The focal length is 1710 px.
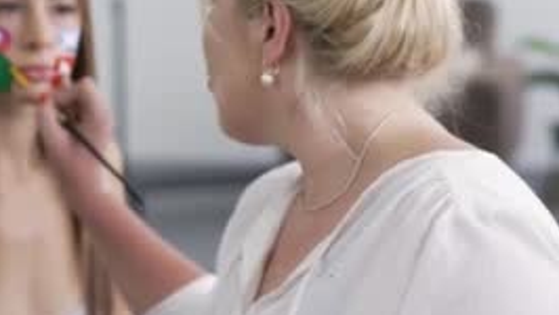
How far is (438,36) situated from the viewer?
1.41 metres

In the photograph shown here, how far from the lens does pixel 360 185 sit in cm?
143

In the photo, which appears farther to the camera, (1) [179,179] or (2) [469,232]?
(1) [179,179]

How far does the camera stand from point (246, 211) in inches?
66.1

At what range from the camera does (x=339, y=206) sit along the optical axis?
4.79 ft

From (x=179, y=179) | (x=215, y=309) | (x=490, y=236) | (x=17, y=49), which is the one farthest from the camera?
(x=179, y=179)

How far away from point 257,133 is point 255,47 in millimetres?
93

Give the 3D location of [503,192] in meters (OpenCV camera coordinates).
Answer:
(0.17, 0.03, 1.31)

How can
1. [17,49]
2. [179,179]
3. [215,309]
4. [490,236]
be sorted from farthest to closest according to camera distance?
[179,179] → [17,49] → [215,309] → [490,236]

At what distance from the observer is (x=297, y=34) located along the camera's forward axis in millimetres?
1395

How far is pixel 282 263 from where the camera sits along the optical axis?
1.53 meters

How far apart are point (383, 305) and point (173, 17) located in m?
6.32

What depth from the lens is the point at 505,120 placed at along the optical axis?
601 cm

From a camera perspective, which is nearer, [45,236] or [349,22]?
[349,22]

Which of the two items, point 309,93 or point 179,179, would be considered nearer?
point 309,93

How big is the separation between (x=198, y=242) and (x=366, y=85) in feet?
15.5

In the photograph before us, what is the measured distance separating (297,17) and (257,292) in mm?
281

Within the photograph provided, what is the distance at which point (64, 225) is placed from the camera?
2202 millimetres

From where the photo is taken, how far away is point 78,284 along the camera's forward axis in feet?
7.16

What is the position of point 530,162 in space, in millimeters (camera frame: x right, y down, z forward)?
(1116, 23, 7595)

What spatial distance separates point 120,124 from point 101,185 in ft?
17.5

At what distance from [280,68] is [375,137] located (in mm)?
99

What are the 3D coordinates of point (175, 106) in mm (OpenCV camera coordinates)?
(-465, -230, 7666)
